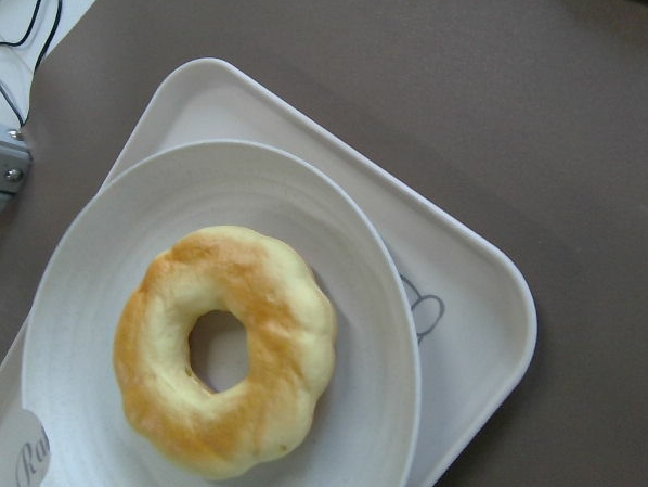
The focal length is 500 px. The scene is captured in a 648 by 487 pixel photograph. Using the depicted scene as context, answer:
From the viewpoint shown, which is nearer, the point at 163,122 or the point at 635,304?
the point at 635,304

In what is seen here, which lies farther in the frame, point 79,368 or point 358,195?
point 79,368

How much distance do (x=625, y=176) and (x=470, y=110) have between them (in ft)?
0.200

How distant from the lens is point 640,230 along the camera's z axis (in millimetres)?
166

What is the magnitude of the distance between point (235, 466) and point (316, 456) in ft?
0.108

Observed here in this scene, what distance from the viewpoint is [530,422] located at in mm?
175

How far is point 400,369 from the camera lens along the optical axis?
188 mm

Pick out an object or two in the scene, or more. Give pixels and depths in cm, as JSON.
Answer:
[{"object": "tray", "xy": [471, 279], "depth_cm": 18.5}, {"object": "donut", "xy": [223, 349], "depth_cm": 23.2}, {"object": "plate", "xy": [92, 268], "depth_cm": 26.4}]

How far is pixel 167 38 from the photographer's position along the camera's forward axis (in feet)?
0.928

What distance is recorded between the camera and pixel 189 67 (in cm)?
26.4

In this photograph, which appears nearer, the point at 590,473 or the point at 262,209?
the point at 590,473

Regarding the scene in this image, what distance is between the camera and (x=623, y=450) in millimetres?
161

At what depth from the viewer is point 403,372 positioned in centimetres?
18.6

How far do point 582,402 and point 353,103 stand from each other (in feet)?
0.485

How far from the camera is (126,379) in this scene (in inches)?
8.75

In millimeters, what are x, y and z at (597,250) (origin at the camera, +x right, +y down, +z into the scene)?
(94, 2, 171)

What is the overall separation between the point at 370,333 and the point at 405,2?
142 millimetres

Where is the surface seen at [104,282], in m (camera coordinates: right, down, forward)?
(-0.115, 0.020, 0.265)
